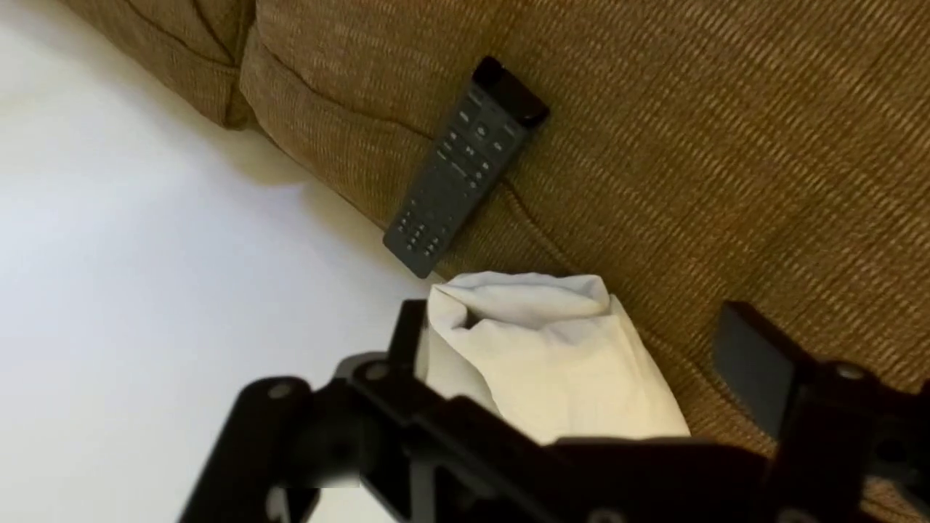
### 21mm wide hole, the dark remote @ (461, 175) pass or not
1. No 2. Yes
1

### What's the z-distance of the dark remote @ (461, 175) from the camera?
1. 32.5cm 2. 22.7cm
1

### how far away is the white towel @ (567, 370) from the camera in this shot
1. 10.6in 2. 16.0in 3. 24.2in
1

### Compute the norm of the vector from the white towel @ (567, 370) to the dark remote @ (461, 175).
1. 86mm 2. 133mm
2

